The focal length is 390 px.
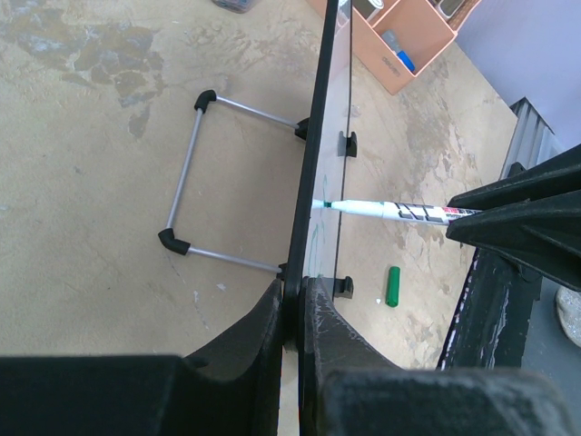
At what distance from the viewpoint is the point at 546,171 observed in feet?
0.617

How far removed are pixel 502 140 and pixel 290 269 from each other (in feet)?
2.101

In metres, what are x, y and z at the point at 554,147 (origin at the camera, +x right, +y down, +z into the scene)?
(0.515, -0.138, 0.720)

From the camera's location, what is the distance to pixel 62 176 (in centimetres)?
29.0

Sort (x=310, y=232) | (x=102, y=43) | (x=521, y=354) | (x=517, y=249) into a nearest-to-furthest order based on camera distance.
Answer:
(x=310, y=232) < (x=517, y=249) < (x=102, y=43) < (x=521, y=354)

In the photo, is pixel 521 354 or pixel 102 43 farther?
pixel 521 354

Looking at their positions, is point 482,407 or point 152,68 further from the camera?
point 152,68

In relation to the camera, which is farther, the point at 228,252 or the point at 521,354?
the point at 521,354

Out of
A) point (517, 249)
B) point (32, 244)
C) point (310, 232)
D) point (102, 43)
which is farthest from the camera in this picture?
point (102, 43)

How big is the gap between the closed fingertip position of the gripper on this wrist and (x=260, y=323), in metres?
0.049

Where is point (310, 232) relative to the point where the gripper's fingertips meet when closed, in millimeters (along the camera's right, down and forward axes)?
(4, -21, 3)

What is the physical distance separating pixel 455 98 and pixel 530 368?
0.408 metres

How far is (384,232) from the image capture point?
0.429m

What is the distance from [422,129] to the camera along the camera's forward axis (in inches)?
20.97

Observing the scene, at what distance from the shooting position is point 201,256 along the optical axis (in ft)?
1.045

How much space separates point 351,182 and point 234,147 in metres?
0.137

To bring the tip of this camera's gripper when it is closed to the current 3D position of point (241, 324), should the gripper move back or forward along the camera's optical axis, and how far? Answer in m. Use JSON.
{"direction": "back", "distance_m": 0.046}

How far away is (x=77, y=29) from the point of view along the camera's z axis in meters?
0.335

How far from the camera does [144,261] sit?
29.7 cm

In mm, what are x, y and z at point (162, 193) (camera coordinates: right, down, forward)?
(-102, -20, 321)

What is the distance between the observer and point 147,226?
0.306 m

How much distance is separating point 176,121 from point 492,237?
0.892 ft

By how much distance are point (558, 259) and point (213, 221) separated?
0.820 ft

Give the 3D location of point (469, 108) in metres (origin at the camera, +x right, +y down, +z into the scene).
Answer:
(0.295, -0.180, 0.620)

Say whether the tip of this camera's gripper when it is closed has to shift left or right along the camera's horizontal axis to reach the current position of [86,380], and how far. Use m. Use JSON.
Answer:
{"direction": "left", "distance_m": 0.022}

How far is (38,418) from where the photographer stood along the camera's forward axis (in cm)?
3.3

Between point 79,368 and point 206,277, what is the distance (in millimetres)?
284
